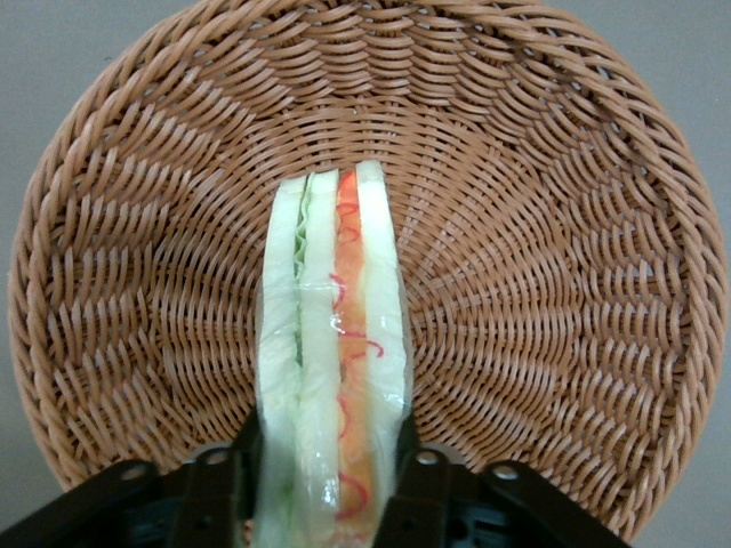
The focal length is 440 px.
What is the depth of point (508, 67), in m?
0.174
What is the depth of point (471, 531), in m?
0.104
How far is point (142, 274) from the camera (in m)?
0.215
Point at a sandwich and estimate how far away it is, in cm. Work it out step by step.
Position in the image: (332, 341)
Endpoints: (258, 352), (407, 357)
Apparent span = sqrt((407 - 258)^2 + (357 - 352)^2) = 149 px
True span ≈ 4.7 cm
Distance = focal length * true span / apparent span = 440 * 4.7 / 149 = 13.9 cm
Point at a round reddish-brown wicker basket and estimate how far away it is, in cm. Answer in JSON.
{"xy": [547, 228], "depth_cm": 21.2}
